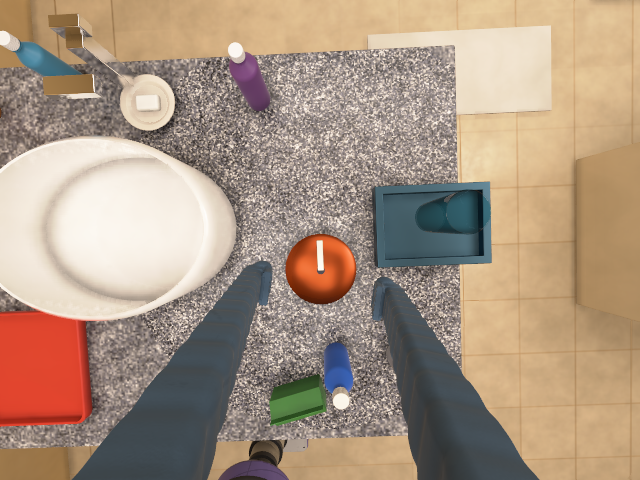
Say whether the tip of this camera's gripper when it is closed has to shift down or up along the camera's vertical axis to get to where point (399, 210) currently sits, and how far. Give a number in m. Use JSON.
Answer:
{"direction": "up", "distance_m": 0.134}

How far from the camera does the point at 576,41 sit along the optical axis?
1450 millimetres

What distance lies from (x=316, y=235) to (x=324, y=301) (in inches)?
6.60

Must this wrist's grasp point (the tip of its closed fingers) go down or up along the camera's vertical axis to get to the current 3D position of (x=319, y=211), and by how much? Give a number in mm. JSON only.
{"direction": "up", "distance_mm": 134}

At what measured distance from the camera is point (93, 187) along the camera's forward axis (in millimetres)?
622

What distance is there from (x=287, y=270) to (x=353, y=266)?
16.6cm

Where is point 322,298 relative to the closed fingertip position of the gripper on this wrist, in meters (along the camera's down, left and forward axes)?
(0.087, -0.004, 0.306)

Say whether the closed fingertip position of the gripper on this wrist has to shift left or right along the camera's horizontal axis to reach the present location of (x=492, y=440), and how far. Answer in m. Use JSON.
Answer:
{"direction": "right", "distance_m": 0.048}

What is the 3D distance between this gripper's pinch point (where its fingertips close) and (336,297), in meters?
0.32

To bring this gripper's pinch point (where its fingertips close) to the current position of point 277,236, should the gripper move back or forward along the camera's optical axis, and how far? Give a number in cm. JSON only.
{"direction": "forward", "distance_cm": 33.1}

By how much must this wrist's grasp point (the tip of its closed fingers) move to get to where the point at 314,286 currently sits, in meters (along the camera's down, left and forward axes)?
(0.056, 0.016, 0.299)

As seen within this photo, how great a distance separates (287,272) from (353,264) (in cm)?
16.7

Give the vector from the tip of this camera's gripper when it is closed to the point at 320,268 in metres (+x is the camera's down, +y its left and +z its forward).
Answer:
(0.009, 0.001, 0.287)

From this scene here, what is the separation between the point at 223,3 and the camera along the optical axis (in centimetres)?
146.0

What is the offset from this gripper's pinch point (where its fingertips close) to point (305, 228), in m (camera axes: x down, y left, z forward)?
(-0.090, 0.040, 0.330)

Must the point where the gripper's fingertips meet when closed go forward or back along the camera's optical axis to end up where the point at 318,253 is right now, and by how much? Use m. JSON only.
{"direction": "forward", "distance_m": 0.286}

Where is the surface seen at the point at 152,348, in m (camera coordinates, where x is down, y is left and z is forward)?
(0.290, 0.448, 0.642)

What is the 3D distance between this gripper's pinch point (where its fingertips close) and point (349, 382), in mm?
323

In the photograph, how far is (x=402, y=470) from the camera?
5.113ft

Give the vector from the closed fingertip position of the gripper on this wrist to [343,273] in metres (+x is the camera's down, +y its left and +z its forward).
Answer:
(0.023, -0.056, 0.300)
